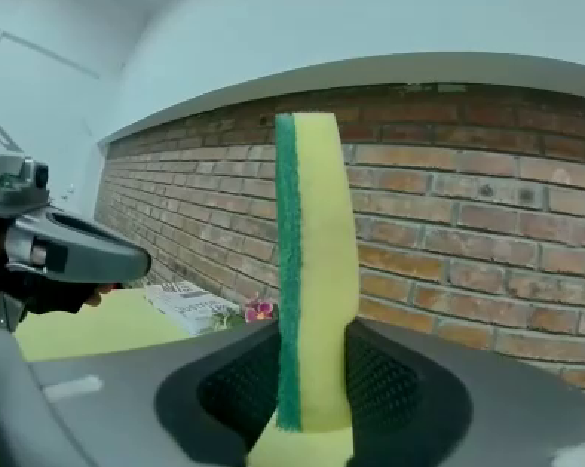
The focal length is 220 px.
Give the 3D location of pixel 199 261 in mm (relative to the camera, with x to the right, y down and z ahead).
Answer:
(-343, 107, 812)

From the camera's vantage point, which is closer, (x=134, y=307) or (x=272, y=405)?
(x=272, y=405)

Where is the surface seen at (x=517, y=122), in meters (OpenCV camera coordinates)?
(0.470, -0.228, 0.300)

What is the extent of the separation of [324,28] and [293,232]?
0.590 metres

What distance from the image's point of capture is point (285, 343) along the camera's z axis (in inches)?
3.65

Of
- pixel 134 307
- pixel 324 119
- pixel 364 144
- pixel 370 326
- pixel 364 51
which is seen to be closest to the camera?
pixel 370 326

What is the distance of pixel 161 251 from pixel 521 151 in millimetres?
1311

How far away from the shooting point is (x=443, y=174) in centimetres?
39.6

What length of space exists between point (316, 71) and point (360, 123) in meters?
0.167

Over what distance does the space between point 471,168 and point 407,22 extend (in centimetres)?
33.6

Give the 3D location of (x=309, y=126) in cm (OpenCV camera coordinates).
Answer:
(0.8, -5.6, 11.0)

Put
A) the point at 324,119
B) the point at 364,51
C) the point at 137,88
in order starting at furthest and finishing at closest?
1. the point at 137,88
2. the point at 364,51
3. the point at 324,119

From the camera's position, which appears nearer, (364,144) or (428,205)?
(428,205)

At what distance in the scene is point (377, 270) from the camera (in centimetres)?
46.4

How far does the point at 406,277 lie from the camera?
0.429 meters

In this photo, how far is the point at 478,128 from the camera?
35.0 centimetres

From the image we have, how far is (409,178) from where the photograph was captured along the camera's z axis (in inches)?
17.19

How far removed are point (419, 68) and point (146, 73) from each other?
5.394ft

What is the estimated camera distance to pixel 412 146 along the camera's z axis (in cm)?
43.4

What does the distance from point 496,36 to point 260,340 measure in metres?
0.558

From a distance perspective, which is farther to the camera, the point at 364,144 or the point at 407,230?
the point at 364,144

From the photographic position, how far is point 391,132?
0.461 m

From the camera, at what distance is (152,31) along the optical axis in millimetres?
1374
